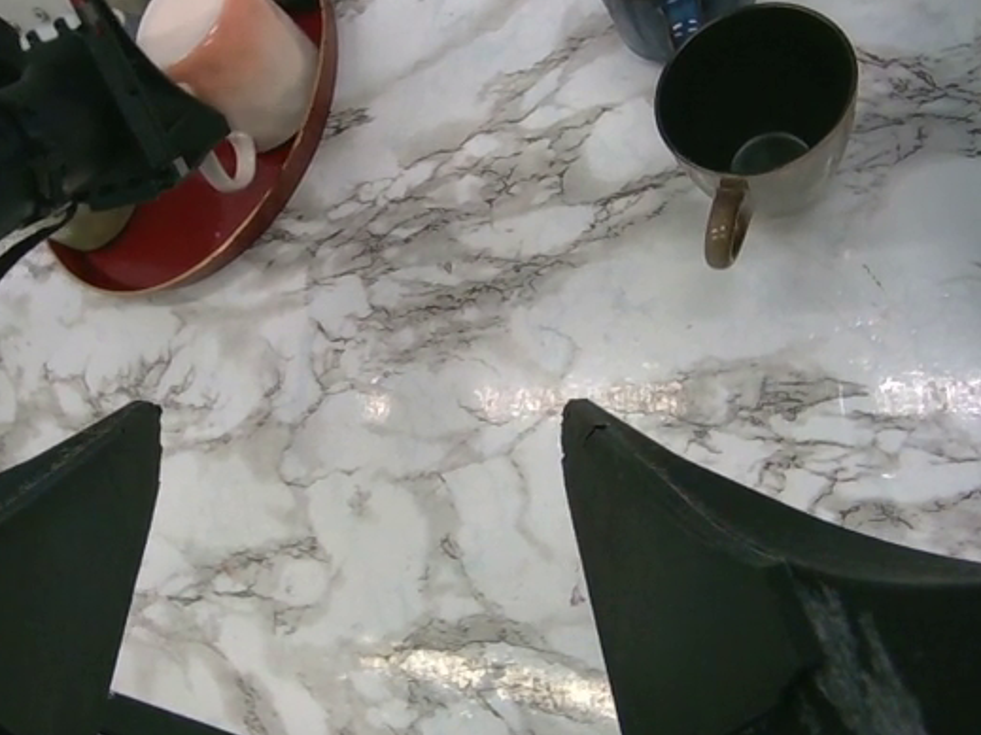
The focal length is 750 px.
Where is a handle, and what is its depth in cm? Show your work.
Pixel: (730, 214)
Edge pixels: (716, 267), (740, 179)
Span in the image = √((740 − 716)² + (267 − 179)²) = 91 px
Actual span ≈ 3.3 cm
Distance from the camera = focal length × actual span / span in the image = 750 × 3.3 / 91 = 27.2 cm
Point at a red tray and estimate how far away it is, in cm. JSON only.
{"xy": [184, 233], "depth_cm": 53.4}
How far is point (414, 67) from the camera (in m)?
0.459
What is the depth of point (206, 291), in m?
0.516
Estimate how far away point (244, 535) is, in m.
0.457
